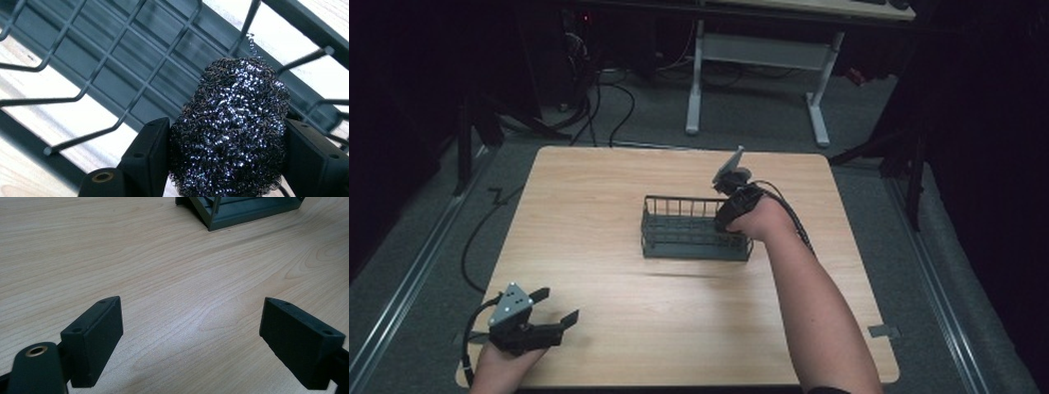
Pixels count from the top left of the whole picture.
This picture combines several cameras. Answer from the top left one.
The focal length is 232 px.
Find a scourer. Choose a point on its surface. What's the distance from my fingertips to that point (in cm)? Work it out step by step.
Where the fingertips would meet: pixel (224, 141), depth ≈ 11.2 cm
Scourer: pixel (231, 135), depth ≈ 7.2 cm
Ahead = object depth - fingertip depth = 7.2 - 11.2 = -4.0 cm
Right of the fingertips ≈ -0.1 cm
Down from the fingertips ≈ -0.4 cm
Total distance = sqrt(ahead^2 + right^2 + down^2) = sqrt((-4.0)^2 + (-0.1)^2 + (-0.4)^2) = 4.0 cm
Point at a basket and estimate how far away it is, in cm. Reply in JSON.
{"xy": [115, 59], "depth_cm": 14.7}
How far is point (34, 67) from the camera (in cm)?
17.5
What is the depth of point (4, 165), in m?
0.191
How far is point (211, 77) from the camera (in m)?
0.083
